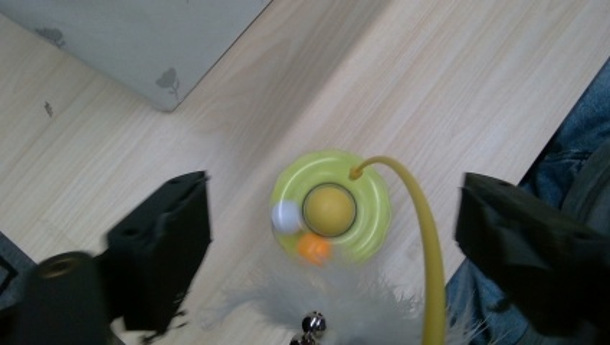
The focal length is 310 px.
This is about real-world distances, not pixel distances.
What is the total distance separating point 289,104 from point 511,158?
199 millimetres

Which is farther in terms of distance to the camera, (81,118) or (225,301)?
(81,118)

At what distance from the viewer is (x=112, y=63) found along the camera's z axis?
20.1 cm

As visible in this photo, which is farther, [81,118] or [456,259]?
[81,118]

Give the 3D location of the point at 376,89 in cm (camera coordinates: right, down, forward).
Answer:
(6.4, -7.5, 28.1)

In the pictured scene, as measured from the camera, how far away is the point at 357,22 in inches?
11.36

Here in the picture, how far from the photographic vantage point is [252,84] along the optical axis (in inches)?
11.29

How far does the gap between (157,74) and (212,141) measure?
0.235 ft

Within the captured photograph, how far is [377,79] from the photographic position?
28.2 centimetres

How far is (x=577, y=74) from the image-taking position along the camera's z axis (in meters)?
0.274

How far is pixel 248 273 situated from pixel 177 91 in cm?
16.9

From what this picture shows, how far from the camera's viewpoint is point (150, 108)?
289mm

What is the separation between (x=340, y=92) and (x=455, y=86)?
0.103 m

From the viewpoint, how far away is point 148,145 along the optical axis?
0.285 metres

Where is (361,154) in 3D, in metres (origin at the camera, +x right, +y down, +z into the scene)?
(0.050, -0.016, 0.275)

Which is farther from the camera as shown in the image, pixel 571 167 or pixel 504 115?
pixel 571 167

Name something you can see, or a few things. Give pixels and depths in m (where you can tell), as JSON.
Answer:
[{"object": "toy", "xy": [331, 209], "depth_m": 0.212}, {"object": "curved yellow wand", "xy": [423, 237]}, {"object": "orange ball", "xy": [314, 245], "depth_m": 0.216}, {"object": "small bell", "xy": [314, 325]}]

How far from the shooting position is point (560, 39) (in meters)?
0.278
